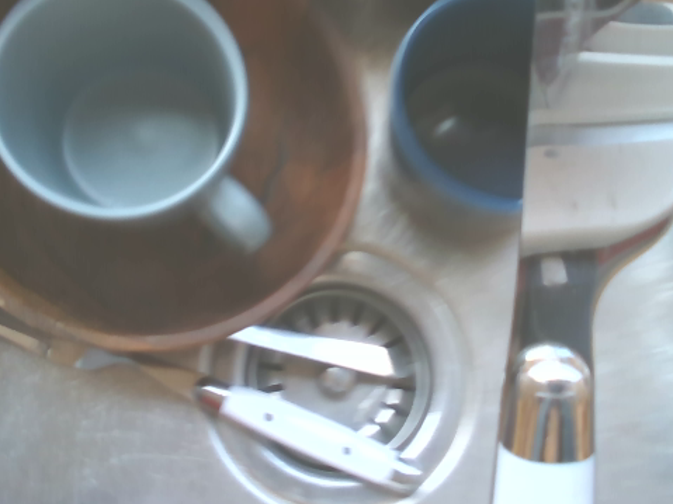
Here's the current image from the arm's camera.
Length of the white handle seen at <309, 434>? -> ~8.3 cm
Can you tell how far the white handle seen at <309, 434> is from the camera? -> ~35.7 cm
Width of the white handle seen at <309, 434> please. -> ~1.7 cm
